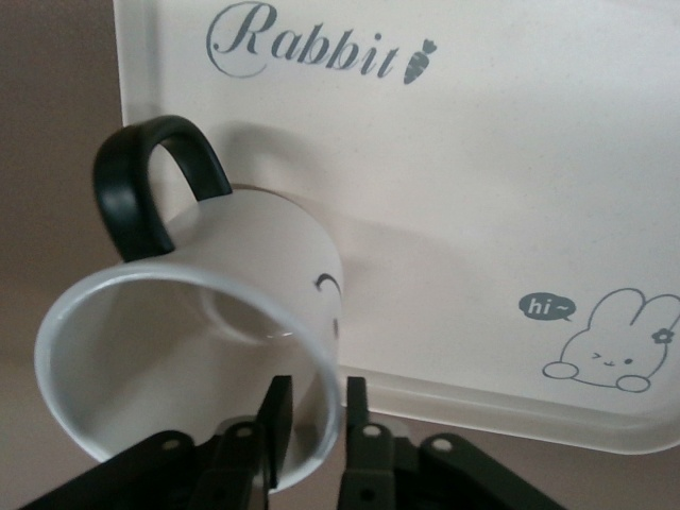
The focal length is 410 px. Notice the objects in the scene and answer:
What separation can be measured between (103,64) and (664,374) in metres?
0.307

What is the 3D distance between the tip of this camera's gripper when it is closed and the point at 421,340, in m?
0.077

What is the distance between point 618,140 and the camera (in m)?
0.163

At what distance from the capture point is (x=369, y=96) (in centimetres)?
16.3

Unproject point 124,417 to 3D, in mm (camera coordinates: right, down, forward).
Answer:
(-79, 57, 148)

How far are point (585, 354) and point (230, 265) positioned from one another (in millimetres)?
193

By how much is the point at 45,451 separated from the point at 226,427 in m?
0.249

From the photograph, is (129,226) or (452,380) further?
(452,380)

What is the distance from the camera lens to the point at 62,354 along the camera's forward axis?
12.5cm

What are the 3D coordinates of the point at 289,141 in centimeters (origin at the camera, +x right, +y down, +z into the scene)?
(-2.3, -5.0, 17.3)

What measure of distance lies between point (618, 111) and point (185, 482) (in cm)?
19.5

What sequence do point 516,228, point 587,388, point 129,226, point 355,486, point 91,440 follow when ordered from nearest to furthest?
point 355,486, point 129,226, point 91,440, point 516,228, point 587,388

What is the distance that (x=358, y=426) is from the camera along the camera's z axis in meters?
0.123

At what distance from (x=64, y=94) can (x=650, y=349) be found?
11.87 inches

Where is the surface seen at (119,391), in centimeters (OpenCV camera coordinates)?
(-8.2, 4.8, 15.0)

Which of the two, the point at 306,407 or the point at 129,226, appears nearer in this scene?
the point at 129,226

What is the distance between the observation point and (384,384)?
23.4 cm

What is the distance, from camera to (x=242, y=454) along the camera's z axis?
0.357 feet

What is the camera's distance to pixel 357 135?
17.0cm

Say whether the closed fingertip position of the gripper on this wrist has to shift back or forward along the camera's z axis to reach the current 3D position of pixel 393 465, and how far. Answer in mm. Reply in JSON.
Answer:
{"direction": "back", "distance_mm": 61}

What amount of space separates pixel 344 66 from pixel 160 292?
0.397ft

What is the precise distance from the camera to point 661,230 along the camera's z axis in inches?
7.05

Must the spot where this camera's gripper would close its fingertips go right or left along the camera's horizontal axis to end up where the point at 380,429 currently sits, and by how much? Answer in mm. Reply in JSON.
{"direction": "right", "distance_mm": 21}

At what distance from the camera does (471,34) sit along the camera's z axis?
5.91 inches

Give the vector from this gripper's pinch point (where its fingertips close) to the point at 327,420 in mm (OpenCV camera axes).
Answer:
(5, -11, -32)

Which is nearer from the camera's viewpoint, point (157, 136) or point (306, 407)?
point (157, 136)

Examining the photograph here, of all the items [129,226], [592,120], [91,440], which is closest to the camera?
[129,226]
